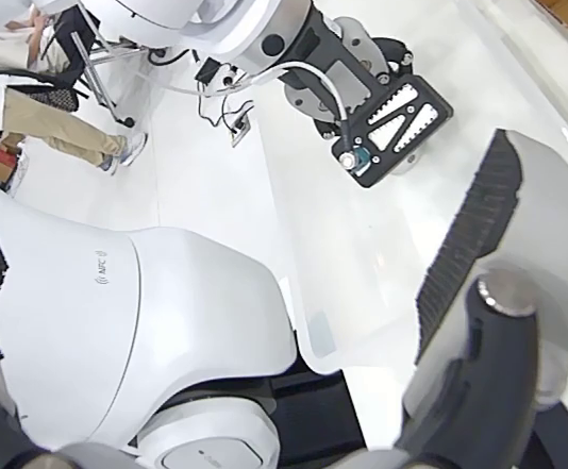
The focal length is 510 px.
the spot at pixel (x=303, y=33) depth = 12.3 inches
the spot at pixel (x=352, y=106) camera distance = 12.3 inches
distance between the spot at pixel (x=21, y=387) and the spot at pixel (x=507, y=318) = 17.4 inches
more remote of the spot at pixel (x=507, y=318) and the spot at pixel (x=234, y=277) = the spot at pixel (x=234, y=277)
